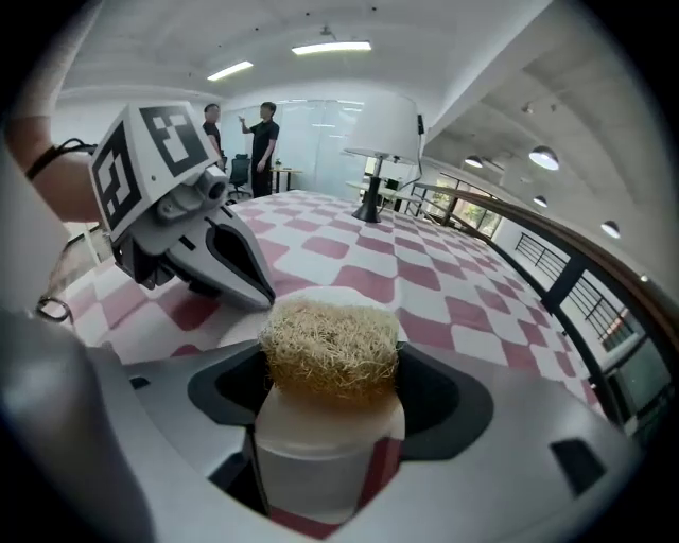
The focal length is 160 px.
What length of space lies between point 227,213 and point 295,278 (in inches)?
4.52

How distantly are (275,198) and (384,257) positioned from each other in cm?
50.3

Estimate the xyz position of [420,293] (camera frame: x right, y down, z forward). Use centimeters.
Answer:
(12.8, 4.1, 22.8)

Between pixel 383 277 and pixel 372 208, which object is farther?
pixel 372 208

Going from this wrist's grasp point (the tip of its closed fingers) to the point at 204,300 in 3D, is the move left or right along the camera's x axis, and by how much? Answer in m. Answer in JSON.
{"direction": "left", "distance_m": 0.146}

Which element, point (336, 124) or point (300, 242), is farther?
point (336, 124)

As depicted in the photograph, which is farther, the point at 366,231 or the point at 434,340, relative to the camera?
the point at 366,231

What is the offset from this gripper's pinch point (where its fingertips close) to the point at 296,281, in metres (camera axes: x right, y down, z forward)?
(-0.047, -0.033, 0.102)

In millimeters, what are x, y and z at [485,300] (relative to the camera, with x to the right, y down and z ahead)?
(282, 65, 238)

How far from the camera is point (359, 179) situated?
130.61 inches

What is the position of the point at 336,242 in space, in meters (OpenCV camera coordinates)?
(-0.001, -0.050, 0.326)

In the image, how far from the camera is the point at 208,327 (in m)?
0.129

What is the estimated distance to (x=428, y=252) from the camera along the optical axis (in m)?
0.366

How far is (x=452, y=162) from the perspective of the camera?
4.167 metres

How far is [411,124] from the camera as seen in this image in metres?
0.299

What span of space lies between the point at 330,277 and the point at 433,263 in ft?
0.791

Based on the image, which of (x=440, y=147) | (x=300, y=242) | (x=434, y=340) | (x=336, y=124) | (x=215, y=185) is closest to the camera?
(x=215, y=185)

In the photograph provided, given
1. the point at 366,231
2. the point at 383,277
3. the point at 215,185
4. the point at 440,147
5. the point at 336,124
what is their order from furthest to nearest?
the point at 440,147
the point at 336,124
the point at 366,231
the point at 383,277
the point at 215,185

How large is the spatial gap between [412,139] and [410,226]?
0.950ft

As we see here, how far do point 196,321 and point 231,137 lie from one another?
5629 millimetres

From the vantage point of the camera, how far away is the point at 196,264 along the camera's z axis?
96 mm

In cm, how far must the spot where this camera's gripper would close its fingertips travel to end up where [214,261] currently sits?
10.9

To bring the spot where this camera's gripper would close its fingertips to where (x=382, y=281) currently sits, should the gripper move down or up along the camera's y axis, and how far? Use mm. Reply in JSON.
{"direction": "up", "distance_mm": 30}

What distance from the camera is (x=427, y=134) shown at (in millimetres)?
2385

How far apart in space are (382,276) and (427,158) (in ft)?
20.915

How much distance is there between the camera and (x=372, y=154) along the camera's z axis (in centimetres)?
38.2

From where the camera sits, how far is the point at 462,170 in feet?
13.634
